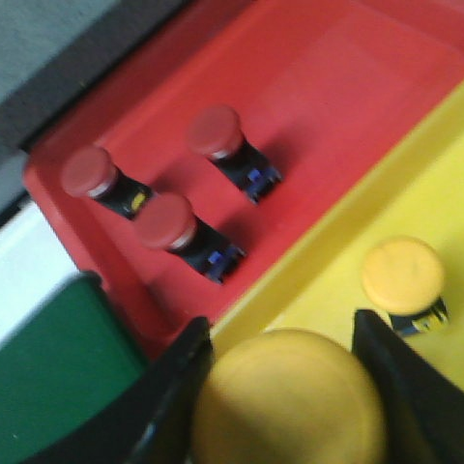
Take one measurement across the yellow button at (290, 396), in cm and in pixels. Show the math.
Real size: about 3.4 cm
Edges: (199, 396), (378, 396)
Size in the image = 378 - 199 = 179 px
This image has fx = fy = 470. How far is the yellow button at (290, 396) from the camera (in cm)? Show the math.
Depth = focal length * real size / size in the image = 470 * 3.4 / 179 = 8.9 cm
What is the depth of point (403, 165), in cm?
29.8
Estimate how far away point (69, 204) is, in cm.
39.1
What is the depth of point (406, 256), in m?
0.217
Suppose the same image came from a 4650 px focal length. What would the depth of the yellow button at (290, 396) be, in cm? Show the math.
Depth = focal length * real size / size in the image = 4650 * 3.4 / 179 = 88.3 cm
